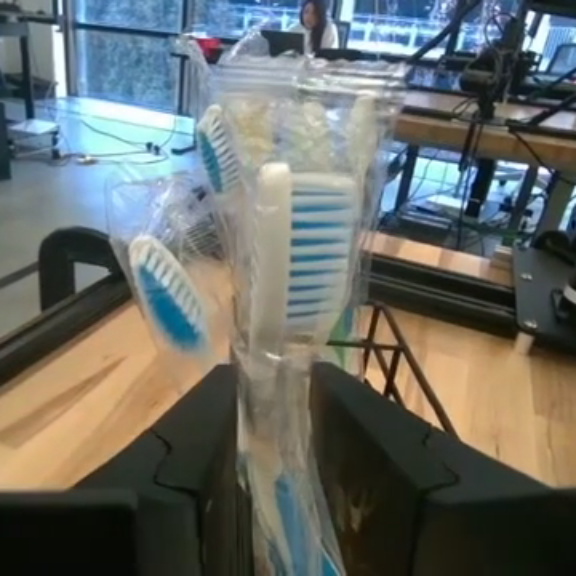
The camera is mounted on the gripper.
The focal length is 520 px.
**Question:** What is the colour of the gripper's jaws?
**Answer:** The gripper's jaws are black.

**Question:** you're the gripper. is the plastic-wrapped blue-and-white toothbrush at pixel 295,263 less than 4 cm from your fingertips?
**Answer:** Yes

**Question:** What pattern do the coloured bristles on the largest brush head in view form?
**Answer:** Stripes

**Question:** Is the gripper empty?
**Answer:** No, it is not.

